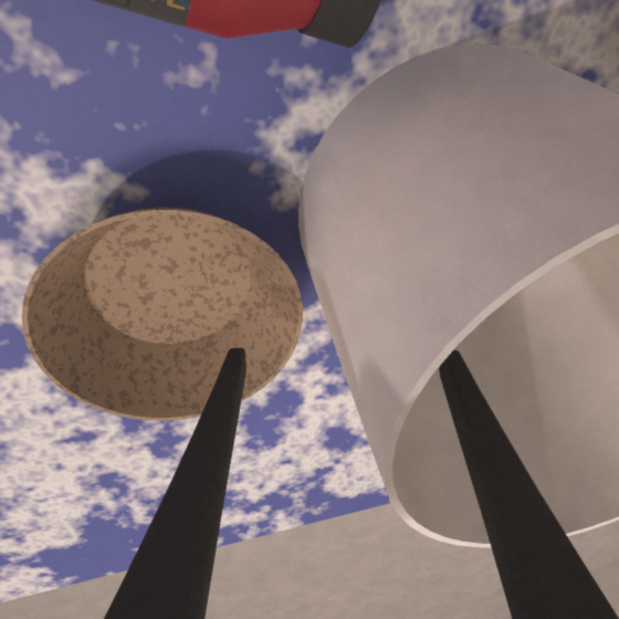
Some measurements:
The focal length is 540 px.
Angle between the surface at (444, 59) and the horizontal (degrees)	88
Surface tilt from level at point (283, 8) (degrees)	39
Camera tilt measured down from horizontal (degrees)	50
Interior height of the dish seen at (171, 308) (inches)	1
